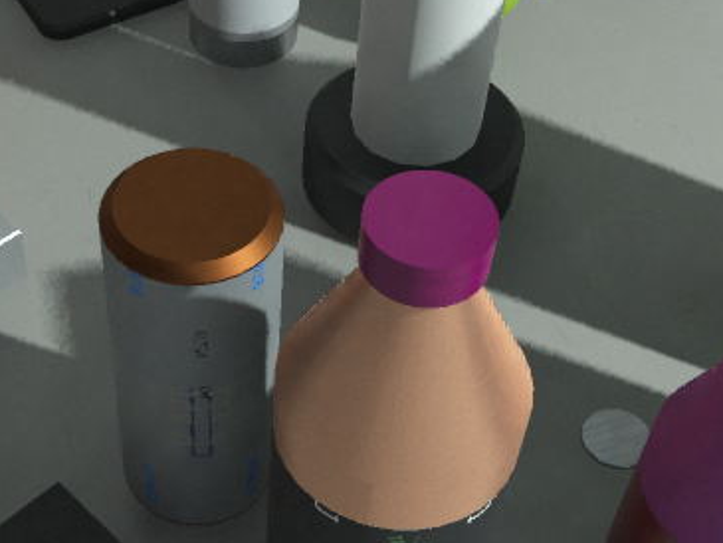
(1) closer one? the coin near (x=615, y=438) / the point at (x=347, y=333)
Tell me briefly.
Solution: It's the point at (x=347, y=333).
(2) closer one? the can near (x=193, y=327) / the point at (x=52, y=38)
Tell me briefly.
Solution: It's the can near (x=193, y=327).
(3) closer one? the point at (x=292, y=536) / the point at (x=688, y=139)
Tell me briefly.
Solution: It's the point at (x=292, y=536).
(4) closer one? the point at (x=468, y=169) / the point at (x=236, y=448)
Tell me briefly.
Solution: It's the point at (x=236, y=448).
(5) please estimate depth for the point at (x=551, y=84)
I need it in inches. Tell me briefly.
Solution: 25.1 in from the camera.
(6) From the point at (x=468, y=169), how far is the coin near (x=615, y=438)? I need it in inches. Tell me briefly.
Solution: Best guess: 4.7 in.
